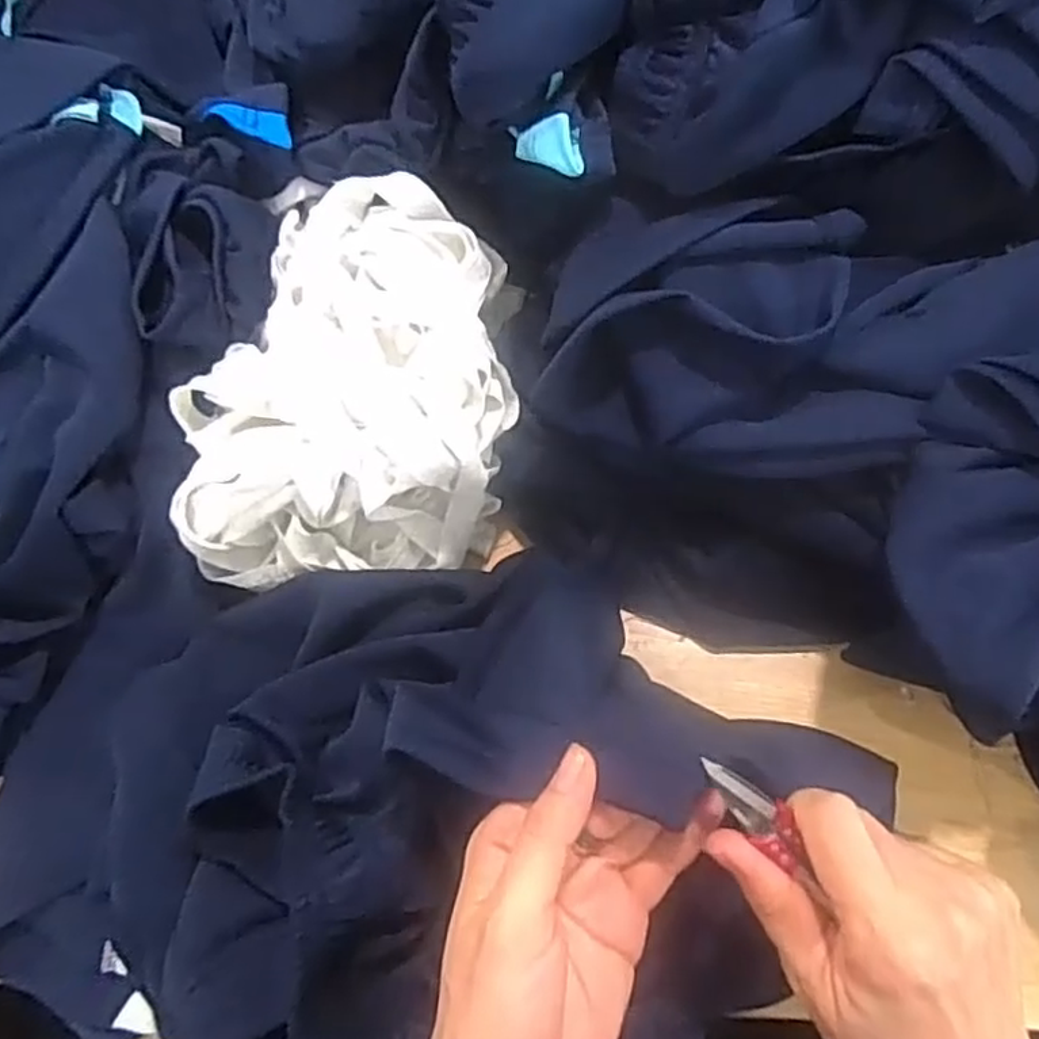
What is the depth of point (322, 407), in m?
0.412
